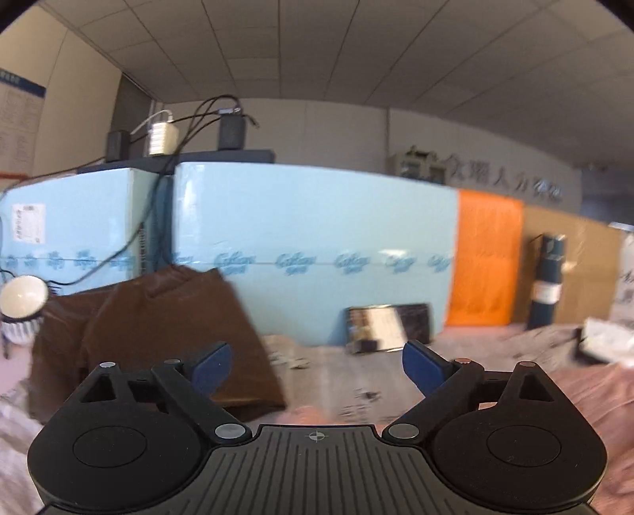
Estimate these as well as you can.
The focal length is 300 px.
Point to the folded brown garment. If something is missing from the image, reply "null". (x=159, y=337)
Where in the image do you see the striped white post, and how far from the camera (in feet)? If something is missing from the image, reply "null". null
From this vantage point, how far off is the spot at (x=396, y=81)? About 9.4 feet
